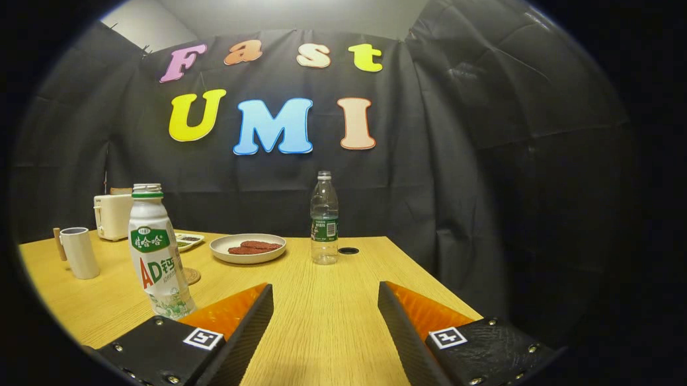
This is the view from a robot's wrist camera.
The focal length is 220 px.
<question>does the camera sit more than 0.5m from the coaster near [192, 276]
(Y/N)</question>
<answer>N</answer>
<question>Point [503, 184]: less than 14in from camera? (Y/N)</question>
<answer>N</answer>
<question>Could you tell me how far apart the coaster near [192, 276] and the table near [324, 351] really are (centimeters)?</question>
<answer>About 29.6cm apart.</answer>
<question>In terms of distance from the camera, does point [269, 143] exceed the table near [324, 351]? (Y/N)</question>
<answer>Y</answer>
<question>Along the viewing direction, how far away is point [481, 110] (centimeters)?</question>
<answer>Estimated at 72.7cm.</answer>
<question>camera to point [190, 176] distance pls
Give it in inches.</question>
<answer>I'd estimate 27.9in.</answer>
